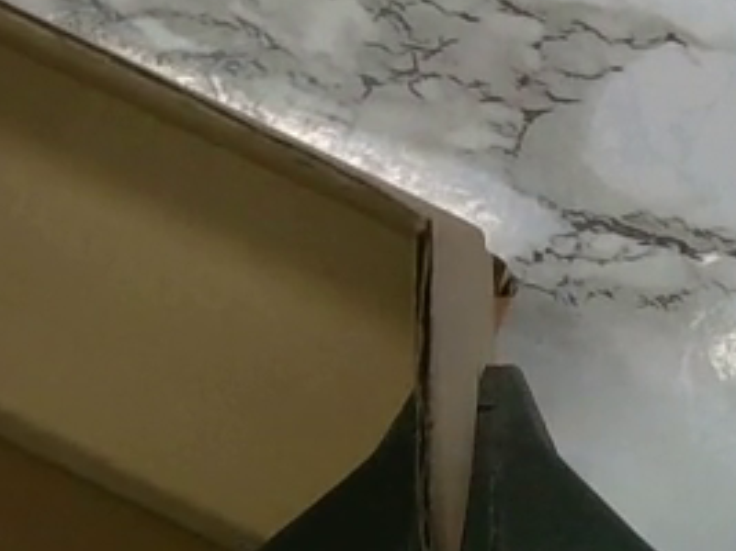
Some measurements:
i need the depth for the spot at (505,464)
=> 104mm
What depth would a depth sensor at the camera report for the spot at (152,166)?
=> 266mm
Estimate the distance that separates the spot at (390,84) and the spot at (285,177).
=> 38mm
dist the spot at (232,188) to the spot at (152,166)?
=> 20mm
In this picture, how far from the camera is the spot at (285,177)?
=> 259mm
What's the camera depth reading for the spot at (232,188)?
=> 262mm
